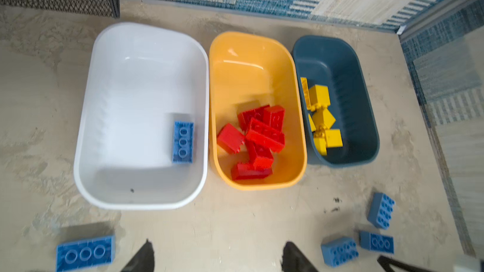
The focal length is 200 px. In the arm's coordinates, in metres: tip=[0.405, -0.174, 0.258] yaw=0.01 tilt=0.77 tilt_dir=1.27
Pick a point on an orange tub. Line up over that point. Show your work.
Orange tub: at (251, 63)
Going straight down, the gripper lands at: (174, 210)
Gap right in the picture ≈ 0.140 m
Gap up in the picture ≈ 0.263 m
Picture right, in the arm's axes = (cos(yaw), sin(yaw)) = (cos(0.01), sin(0.01)) = (1.000, 0.010)
Picture up, in the arm's axes = (-sin(yaw), cos(yaw)) = (-0.010, 1.000)
Move = gap right × picture right + gap up × picture up = 0.140 × (1.000, 0.010) + 0.263 × (-0.010, 1.000) = (0.137, 0.264) m
New position = tip + move = (0.405, -0.174) + (0.137, 0.264) = (0.542, 0.090) m
Length of the move = √(0.137² + 0.264²) = 0.297 m
Lined up before the move (within 0.02 m)? 0.297 ≥ 0.02, so no
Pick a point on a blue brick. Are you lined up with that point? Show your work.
Blue brick: at (88, 253)
Going straight down, the gripper lands at: (174, 210)
Gap right in the picture ≈ -0.110 m
Gap up in the picture ≈ -0.046 m
Picture right, in the arm's axes = (cos(yaw), sin(yaw)) = (cos(0.01), sin(0.01)) = (1.000, 0.010)
Picture up, in the arm's axes = (-sin(yaw), cos(yaw)) = (-0.010, 1.000)
Move = gap right × picture right + gap up × picture up = -0.110 × (1.000, 0.010) + (-0.046) × (-0.010, 1.000) = (-0.110, -0.047) m
New position = tip + move = (0.405, -0.174) + (-0.110, -0.047) = (0.295, -0.221) m
Length of the move = √((-0.110)² + (-0.047)²) = 0.120 m
Lined up (within 0.02 m)? 0.120 ≥ 0.02, so no
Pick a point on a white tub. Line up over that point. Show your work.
White tub: at (147, 89)
Going straight down, the gripper lands at: (174, 210)
Gap right in the picture ≈ -0.055 m
Gap up in the picture ≈ 0.187 m
Picture right, in the arm's axes = (cos(yaw), sin(yaw)) = (cos(0.01), sin(0.01)) = (1.000, 0.010)
Picture up, in the arm's axes = (-sin(yaw), cos(yaw)) = (-0.010, 1.000)
Move = gap right × picture right + gap up × picture up = -0.055 × (1.000, 0.010) + 0.187 × (-0.010, 1.000) = (-0.057, 0.186) m
New position = tip + move = (0.405, -0.174) + (-0.057, 0.186) = (0.348, 0.012) m
Length of the move = √((-0.057)² + 0.186²) = 0.195 m
Lined up before the move (within 0.02 m)? 0.195 ≥ 0.02, so no
